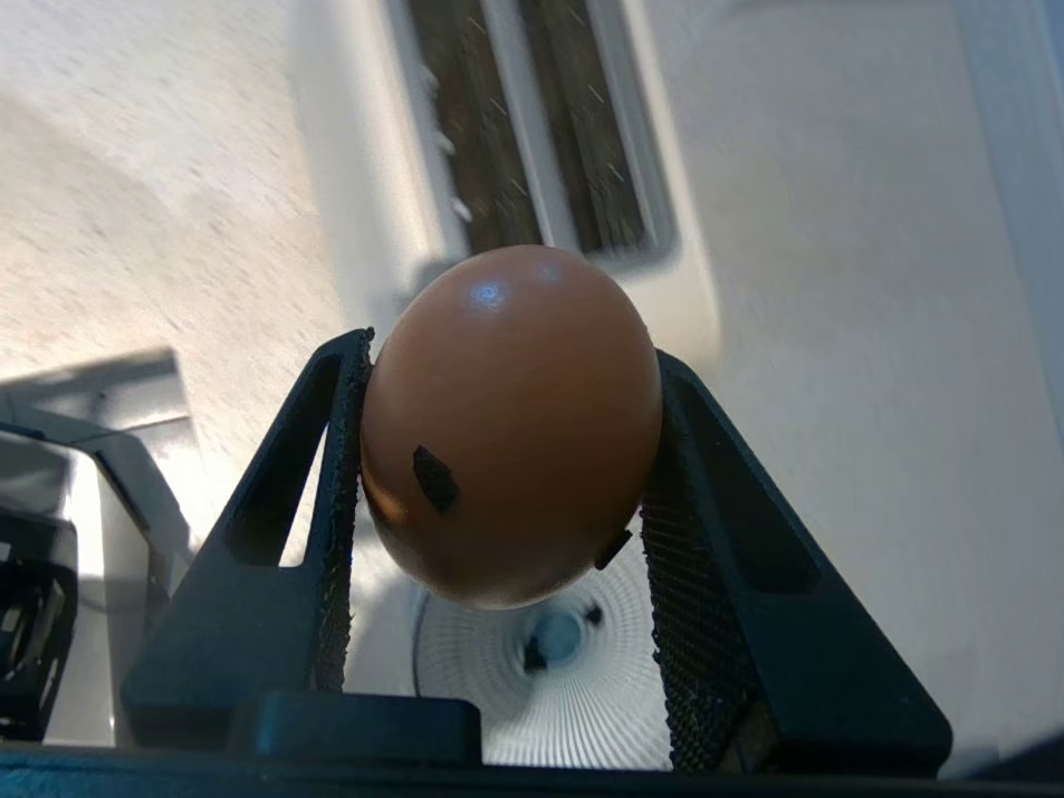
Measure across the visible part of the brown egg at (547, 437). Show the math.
Real span ≈ 4.0 cm
Endpoints: (370, 379), (648, 471)
Apparent span = √((648 − 370)² + (471 − 379)²) = 293 px
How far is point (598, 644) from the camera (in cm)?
42.4
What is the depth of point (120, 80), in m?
0.386
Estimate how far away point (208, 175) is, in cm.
39.4
